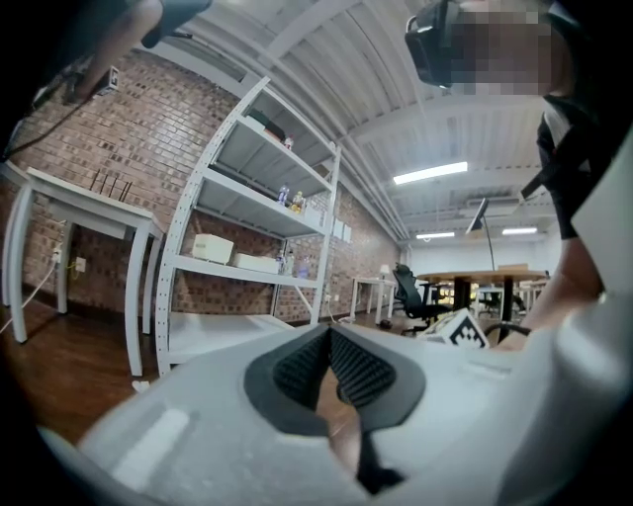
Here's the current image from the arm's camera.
When the spot at (377, 292) and the spot at (405, 248) are compared by distance to the camera, the closer is the spot at (377, 292).
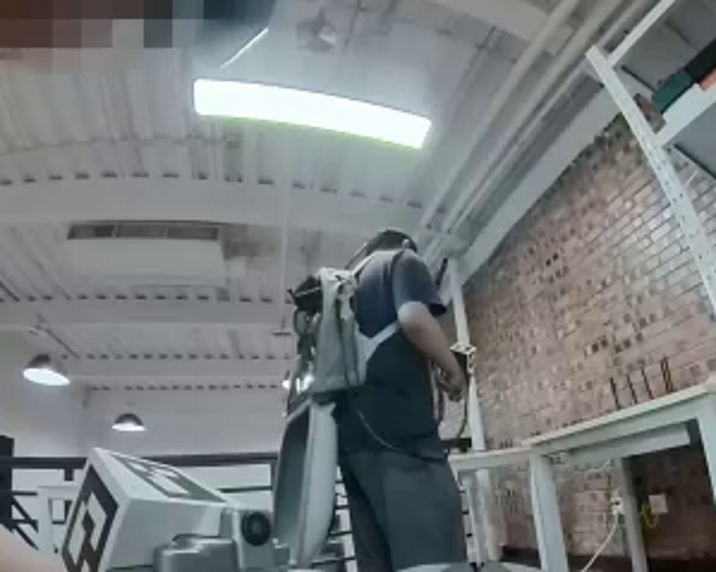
When the spot at (669, 546) and the spot at (475, 436) are compared by distance to the camera, the closer is the spot at (669, 546).
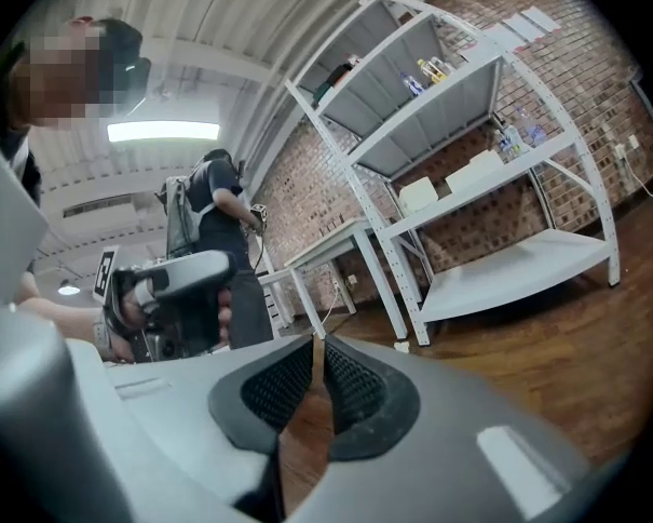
When the spot at (181, 294) and the spot at (312, 136) are compared by distance to the camera, the closer is the spot at (181, 294).
